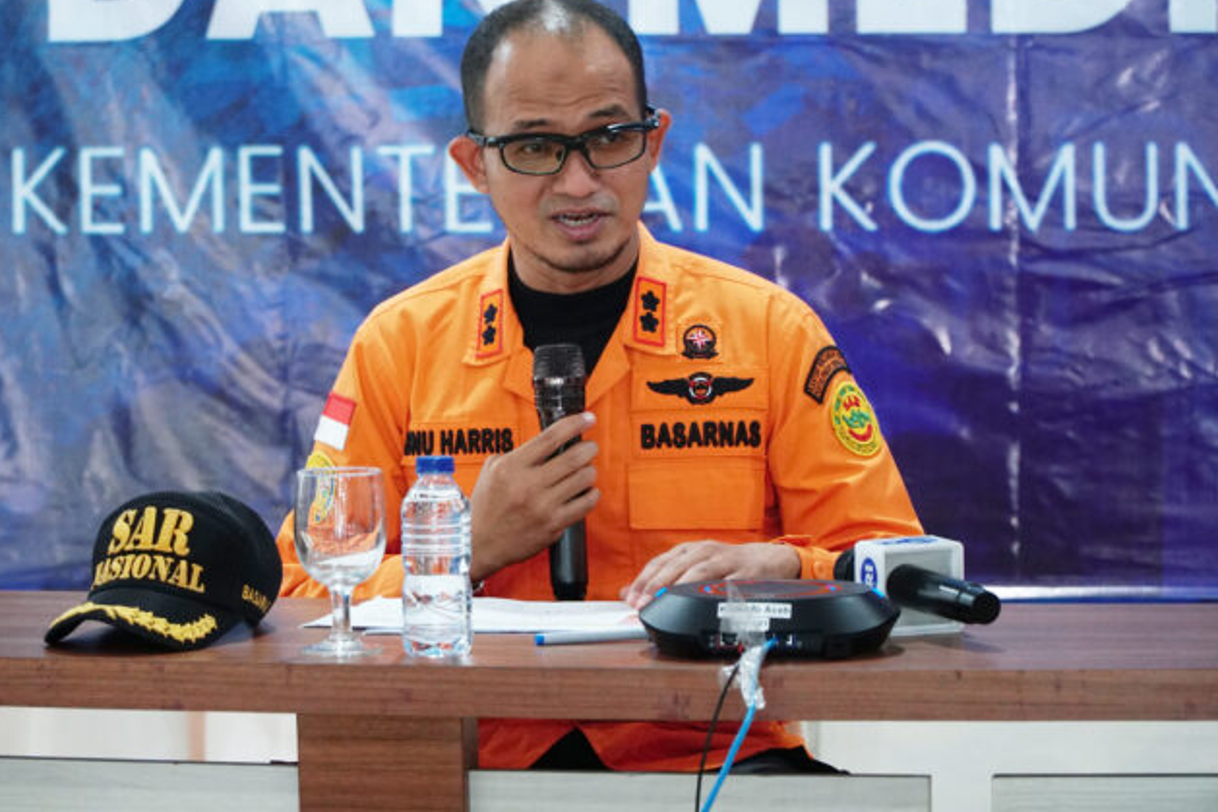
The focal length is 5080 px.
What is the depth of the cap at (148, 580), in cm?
429.0
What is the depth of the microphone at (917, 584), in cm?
431.0
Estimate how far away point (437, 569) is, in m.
4.141
